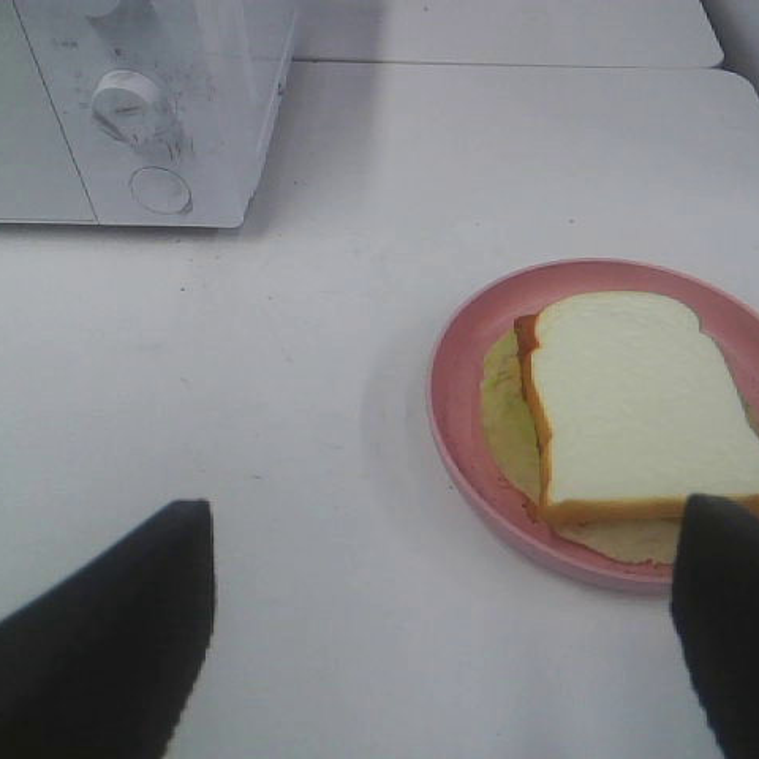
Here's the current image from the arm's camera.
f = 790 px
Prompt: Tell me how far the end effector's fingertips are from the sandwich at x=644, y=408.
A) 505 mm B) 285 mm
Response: B

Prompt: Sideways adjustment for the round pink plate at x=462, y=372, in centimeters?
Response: 1.6 cm to the right

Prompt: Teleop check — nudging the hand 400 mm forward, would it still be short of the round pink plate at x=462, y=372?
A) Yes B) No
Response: B

